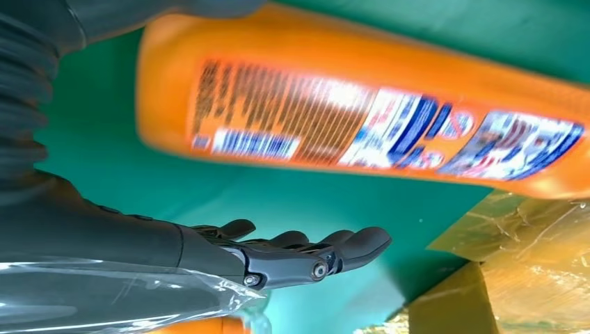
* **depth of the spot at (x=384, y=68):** 173 mm.
